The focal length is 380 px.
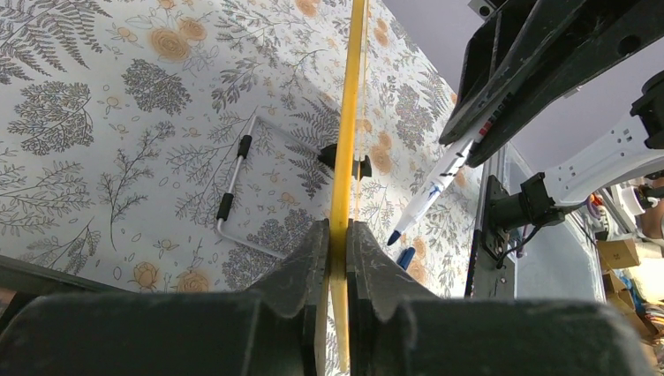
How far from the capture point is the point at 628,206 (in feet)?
4.648

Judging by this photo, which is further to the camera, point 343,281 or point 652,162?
point 652,162

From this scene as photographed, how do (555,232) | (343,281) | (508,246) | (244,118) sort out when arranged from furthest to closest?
(555,232), (508,246), (244,118), (343,281)

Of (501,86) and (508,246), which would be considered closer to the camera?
(501,86)

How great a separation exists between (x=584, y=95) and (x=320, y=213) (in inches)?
29.09

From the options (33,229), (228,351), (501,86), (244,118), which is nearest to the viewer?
(228,351)

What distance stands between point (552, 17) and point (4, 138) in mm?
354

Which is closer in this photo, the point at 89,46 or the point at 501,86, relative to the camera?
the point at 501,86

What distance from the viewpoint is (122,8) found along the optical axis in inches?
14.90

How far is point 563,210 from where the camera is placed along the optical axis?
0.623m

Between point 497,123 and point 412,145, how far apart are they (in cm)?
48.0

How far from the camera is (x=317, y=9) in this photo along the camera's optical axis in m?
0.606

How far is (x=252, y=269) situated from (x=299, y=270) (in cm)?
29.0

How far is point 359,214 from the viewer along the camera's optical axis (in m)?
0.493

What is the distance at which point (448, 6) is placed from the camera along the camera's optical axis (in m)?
0.789

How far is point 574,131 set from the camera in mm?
892

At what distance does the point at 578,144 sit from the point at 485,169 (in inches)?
12.41

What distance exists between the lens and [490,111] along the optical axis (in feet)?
0.550

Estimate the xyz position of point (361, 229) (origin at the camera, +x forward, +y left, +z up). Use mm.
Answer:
(126, -10, -14)

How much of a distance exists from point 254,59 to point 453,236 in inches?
16.13

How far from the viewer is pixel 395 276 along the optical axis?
0.288 feet

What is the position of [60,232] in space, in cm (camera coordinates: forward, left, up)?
(28.1, 19.6, -3.2)

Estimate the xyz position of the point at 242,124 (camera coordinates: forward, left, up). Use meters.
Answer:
(0.425, 0.099, 0.071)
